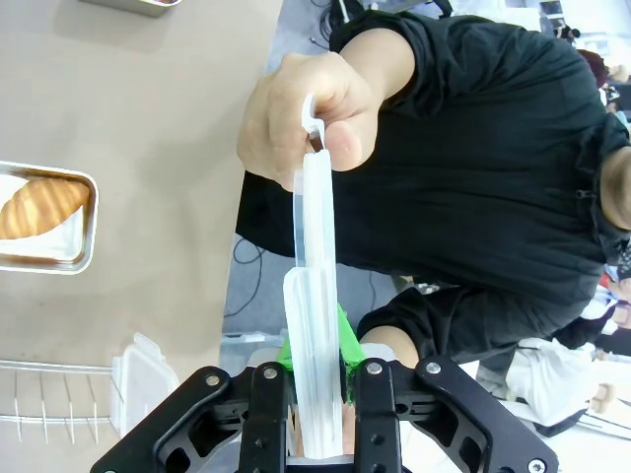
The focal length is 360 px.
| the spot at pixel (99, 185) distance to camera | 17.2 in |
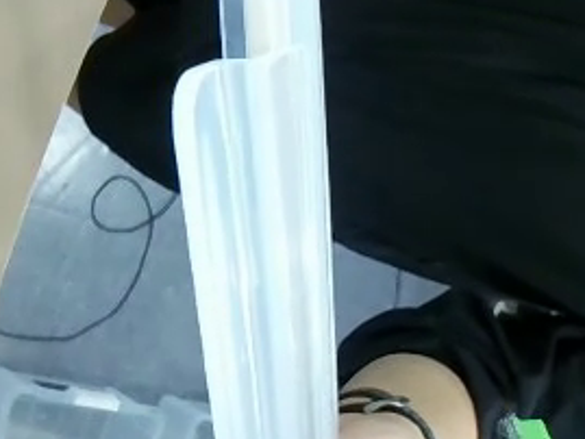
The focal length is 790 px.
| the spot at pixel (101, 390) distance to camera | 62.8 in |
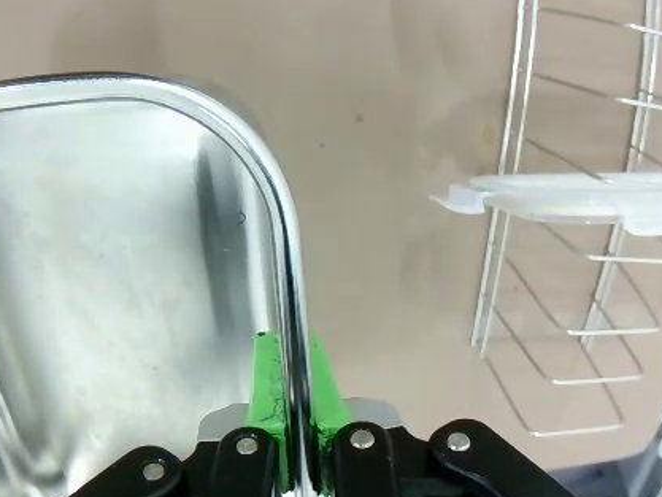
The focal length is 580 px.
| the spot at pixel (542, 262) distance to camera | 14.8 in |
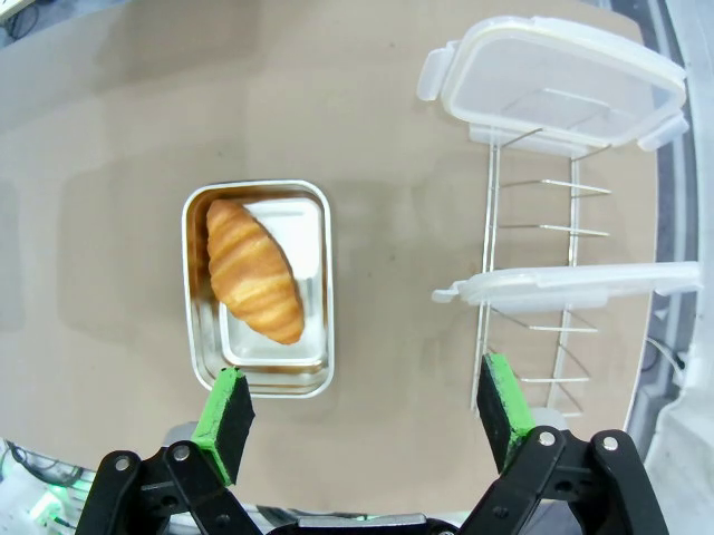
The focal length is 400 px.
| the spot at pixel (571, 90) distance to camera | 10.1 in |
